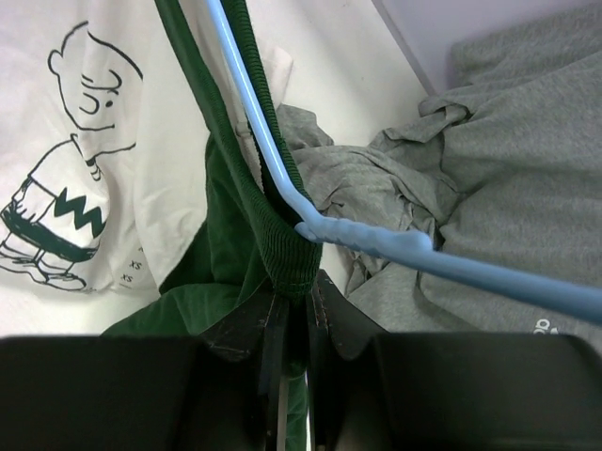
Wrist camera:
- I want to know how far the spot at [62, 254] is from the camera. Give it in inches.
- Close to 12.5 in.
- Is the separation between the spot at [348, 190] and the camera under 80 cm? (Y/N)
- Y.
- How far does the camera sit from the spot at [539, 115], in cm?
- 36.5 cm, roughly.
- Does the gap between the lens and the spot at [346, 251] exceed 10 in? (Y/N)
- Y.
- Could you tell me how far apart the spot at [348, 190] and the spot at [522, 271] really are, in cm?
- Estimated: 19.2 cm.
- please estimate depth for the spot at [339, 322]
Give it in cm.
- Depth: 8.6 cm.
